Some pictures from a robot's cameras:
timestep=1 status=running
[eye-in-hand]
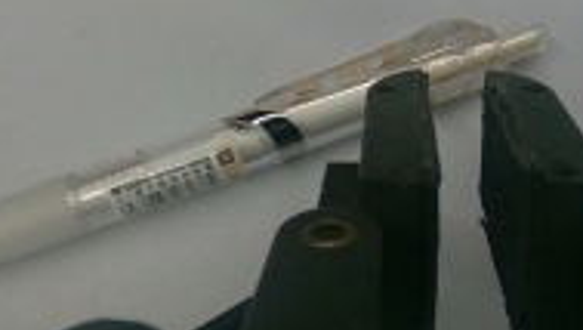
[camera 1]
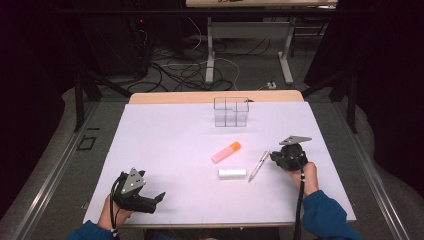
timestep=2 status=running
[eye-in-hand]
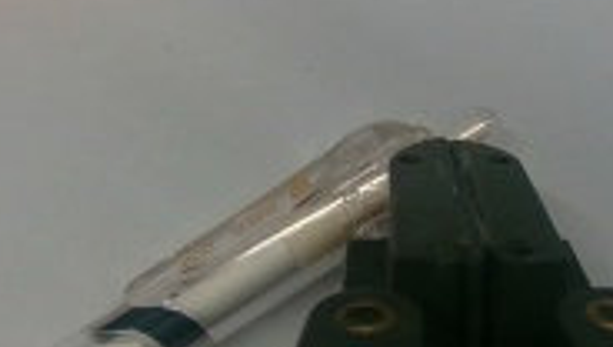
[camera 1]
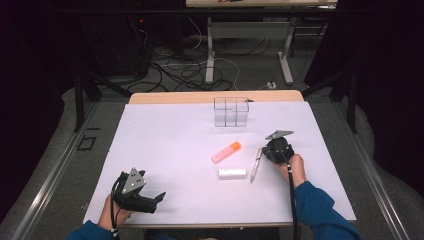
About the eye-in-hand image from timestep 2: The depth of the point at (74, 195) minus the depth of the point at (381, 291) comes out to two inches.
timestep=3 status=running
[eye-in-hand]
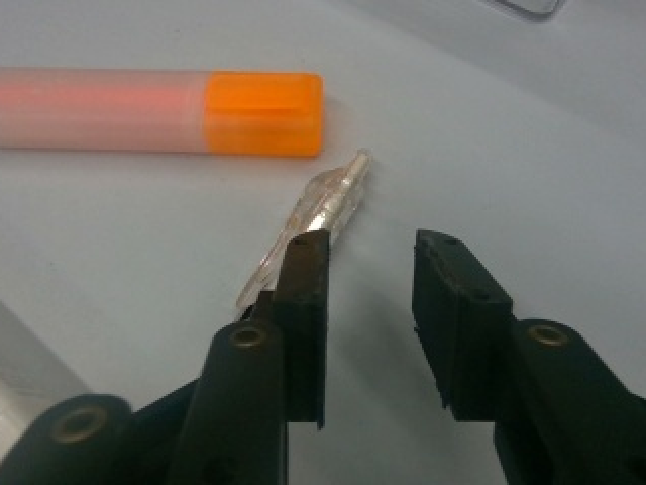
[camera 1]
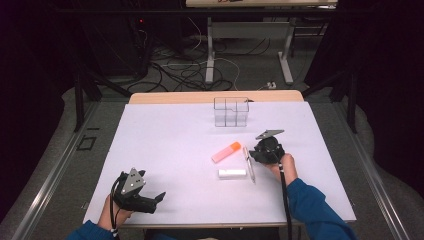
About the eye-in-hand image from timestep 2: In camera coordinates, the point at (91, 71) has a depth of five inches.
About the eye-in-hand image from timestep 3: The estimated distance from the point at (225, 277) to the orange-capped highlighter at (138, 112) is two inches.
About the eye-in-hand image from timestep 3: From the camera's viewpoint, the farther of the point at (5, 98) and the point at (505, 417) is the point at (5, 98).
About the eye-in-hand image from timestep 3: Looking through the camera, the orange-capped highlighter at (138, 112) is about five inches away.
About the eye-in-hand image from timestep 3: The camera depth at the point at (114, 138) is five inches.
